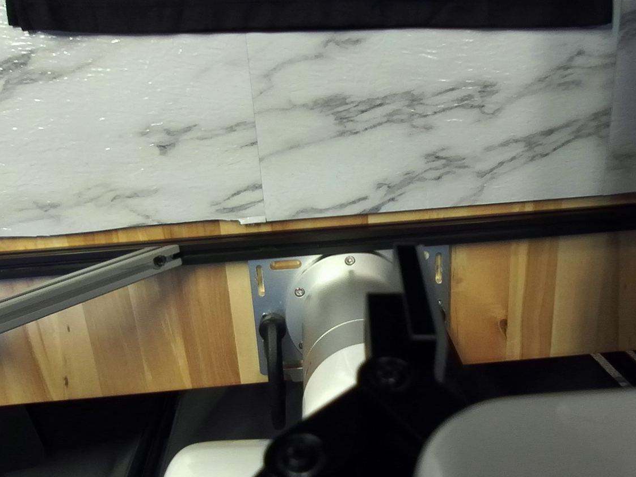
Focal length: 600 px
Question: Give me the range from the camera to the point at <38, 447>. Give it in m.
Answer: ~0.824 m

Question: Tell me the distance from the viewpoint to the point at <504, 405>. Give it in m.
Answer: ~0.078 m

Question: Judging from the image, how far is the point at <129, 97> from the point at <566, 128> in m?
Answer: ~0.372 m

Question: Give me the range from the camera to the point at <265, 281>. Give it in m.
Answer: ~0.557 m

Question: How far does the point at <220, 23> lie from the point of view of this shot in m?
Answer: ~0.479 m

